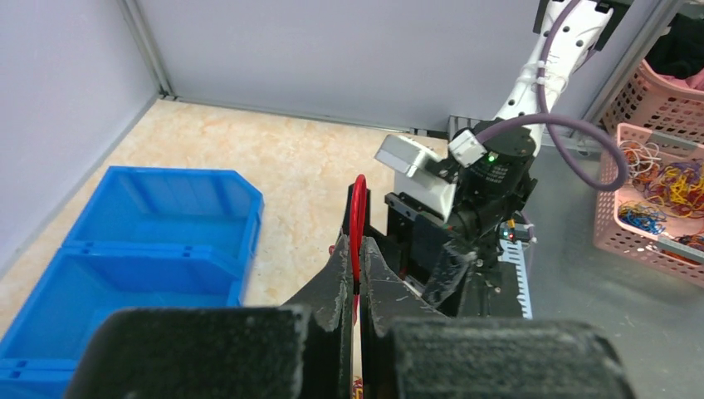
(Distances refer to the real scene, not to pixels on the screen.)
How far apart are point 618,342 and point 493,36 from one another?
0.573 m

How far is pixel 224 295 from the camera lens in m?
0.559

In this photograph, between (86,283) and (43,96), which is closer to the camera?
(86,283)

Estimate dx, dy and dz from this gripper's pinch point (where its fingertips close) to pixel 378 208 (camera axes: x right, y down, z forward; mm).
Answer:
(39, -3, 535)

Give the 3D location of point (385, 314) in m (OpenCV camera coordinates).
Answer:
(0.006, 0.024, 0.074)

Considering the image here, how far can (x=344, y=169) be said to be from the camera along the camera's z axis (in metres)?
0.744

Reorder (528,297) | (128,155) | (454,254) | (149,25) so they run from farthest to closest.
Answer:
(149,25), (128,155), (528,297), (454,254)

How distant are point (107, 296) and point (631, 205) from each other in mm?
880

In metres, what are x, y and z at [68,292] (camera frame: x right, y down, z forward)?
(-0.388, 0.124, 0.476)

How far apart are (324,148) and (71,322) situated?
1.696ft

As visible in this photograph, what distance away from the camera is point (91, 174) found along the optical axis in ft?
2.342

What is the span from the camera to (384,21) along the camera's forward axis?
0.709m

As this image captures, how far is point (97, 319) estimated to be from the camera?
523 mm

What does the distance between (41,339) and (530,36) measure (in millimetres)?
903

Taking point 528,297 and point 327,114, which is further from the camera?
point 327,114

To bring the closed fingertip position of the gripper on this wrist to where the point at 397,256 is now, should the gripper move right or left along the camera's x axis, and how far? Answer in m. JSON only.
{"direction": "right", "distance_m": 0.037}

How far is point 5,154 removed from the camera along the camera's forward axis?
573 mm

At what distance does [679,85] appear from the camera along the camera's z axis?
683 millimetres

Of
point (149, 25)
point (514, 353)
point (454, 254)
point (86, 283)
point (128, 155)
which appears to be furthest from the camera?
point (149, 25)

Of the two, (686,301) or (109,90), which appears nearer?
(686,301)

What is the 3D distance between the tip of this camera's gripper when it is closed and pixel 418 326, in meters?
0.117

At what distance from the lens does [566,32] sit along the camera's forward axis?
1.257 ft

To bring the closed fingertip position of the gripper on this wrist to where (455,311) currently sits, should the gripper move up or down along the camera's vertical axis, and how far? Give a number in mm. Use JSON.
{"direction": "down", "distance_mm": 73}

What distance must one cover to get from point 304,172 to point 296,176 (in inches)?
0.72

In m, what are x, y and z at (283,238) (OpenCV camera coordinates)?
(-0.131, 0.068, 0.635)

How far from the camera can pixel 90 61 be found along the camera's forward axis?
2.297ft

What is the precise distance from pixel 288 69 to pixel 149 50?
12.96 inches
